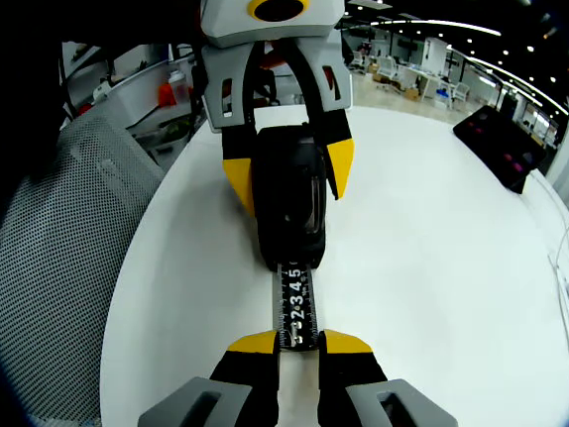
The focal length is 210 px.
How far is point <389, 140> from point <286, 363>, in millimeters? A rough figure will do. Say it as you would aloud.
Three hundred thirty-seven millimetres.

Find the distance between point <293, 275> and the camera. Measure in millimeters. A rough figure will do. Say it as you would aloud.
One hundred thirty-eight millimetres.

How far is it from point <364, 221> over to point <293, 324>, in millimeters? A rough figure will do. Say it as you would aloud.
One hundred thirteen millimetres.

